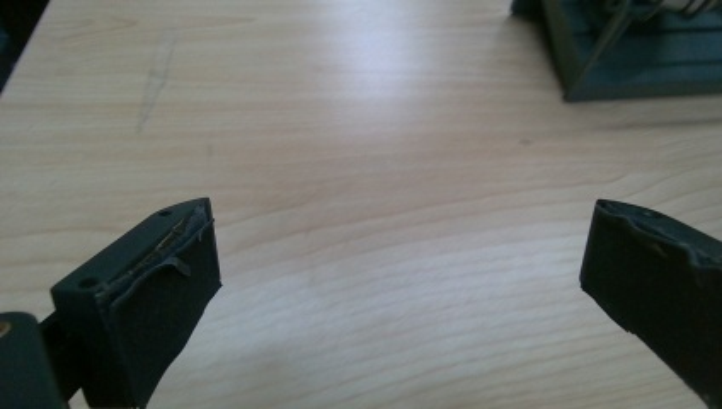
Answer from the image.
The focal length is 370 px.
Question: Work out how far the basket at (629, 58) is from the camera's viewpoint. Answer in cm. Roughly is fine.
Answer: 21 cm.

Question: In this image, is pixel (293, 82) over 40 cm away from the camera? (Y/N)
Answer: N.

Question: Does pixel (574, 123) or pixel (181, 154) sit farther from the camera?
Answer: Pixel (574, 123).

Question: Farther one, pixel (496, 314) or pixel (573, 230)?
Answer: Pixel (573, 230).

